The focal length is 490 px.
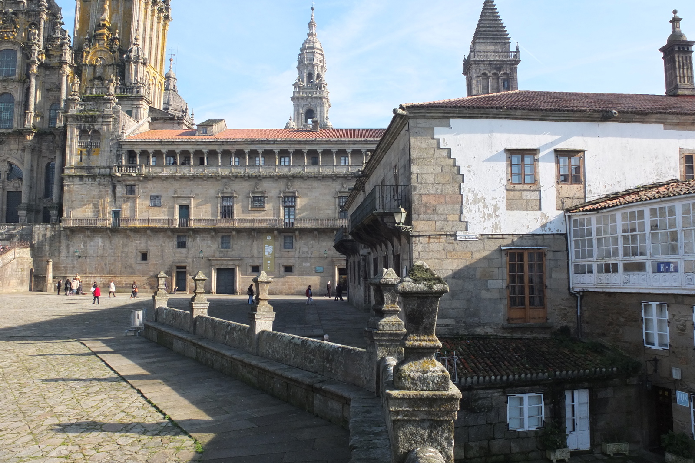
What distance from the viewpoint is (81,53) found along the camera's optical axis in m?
50.9

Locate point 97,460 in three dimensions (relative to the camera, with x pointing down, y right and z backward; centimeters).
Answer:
(256, -280, -544)

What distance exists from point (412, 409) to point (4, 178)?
180 feet

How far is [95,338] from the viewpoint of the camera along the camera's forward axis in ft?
50.9

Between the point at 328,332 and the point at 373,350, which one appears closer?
the point at 373,350

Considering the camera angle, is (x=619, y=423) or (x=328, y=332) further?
(x=328, y=332)

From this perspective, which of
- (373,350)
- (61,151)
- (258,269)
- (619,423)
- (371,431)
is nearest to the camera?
(371,431)

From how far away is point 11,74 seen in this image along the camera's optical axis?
159 ft

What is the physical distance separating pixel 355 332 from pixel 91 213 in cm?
3312

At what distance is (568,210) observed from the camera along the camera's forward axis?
14.1 meters

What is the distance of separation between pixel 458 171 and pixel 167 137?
34.7 m

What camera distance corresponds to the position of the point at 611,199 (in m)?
13.7

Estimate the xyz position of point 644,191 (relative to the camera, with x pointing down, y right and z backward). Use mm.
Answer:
(-1096, 8190, -13414)

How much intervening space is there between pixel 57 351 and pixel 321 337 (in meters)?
7.33

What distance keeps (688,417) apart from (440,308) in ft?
20.2

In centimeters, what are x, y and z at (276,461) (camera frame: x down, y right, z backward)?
(253, -78, -534)

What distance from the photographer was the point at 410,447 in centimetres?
378

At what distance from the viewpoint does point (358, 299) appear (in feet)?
87.0

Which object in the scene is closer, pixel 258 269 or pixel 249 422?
pixel 249 422

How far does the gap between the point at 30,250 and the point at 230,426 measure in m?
41.1

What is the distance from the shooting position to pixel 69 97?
42.9 meters

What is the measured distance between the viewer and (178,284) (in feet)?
131

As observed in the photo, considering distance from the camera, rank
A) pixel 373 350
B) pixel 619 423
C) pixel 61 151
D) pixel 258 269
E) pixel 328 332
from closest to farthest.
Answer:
1. pixel 373 350
2. pixel 619 423
3. pixel 328 332
4. pixel 258 269
5. pixel 61 151
